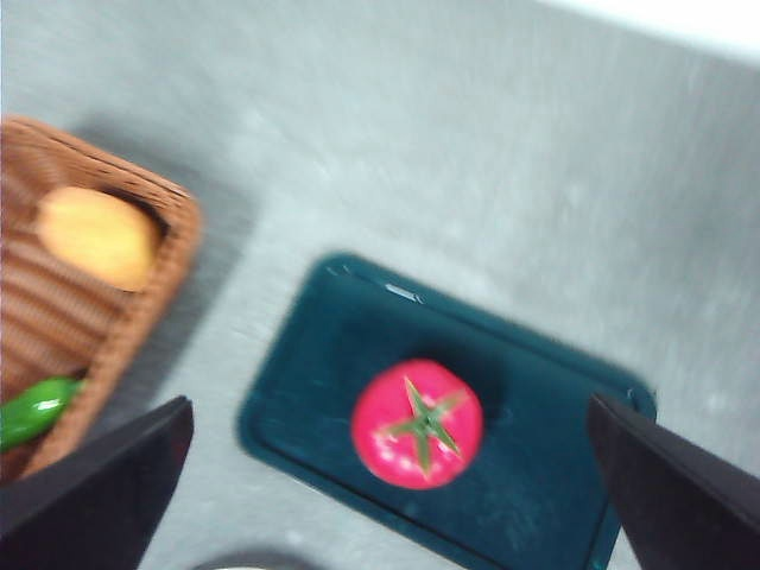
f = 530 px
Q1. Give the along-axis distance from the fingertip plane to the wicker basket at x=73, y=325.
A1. It's 0.262 m.

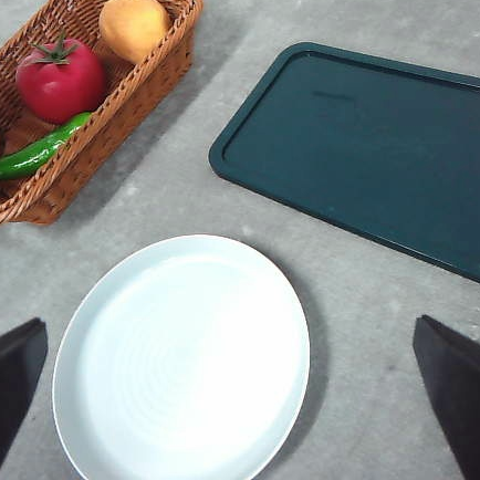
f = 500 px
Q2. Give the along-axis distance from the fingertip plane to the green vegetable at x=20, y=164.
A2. It's 0.342 m.

